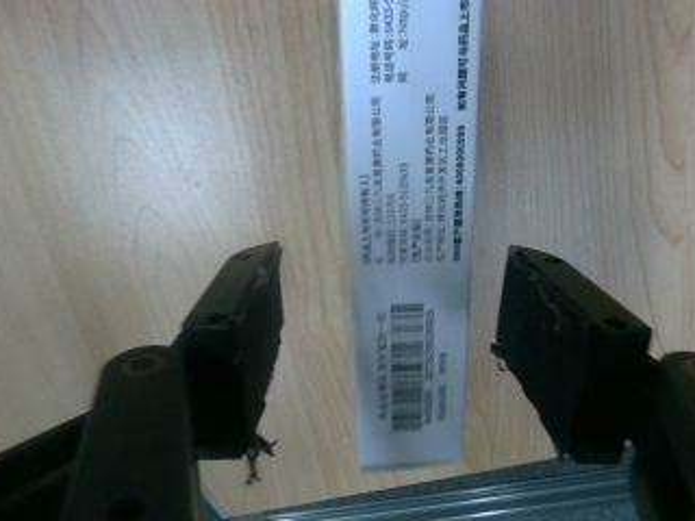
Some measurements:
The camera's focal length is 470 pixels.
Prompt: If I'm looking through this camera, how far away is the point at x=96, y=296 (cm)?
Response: around 20.8 centimeters

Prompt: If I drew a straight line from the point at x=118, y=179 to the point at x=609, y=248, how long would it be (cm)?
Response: around 21.5 centimeters

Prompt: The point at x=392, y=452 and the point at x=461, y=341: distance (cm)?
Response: around 3.7 centimeters

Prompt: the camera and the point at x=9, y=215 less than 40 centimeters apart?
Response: yes

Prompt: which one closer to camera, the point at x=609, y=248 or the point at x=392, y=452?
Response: the point at x=392, y=452

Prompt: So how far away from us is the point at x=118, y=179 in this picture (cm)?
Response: around 19.2 centimeters

